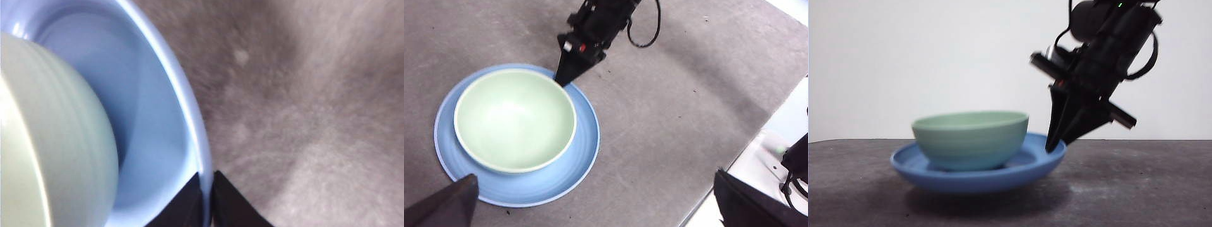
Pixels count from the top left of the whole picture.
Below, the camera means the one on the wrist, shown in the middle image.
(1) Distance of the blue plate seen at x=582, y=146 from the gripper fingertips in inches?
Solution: About 12.9 inches from the blue plate seen at x=582, y=146.
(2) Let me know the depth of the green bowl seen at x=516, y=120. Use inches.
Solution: Roughly 17.7 inches from the viewpoint.
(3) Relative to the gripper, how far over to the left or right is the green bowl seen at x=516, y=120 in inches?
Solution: 4.6 inches left, approximately.
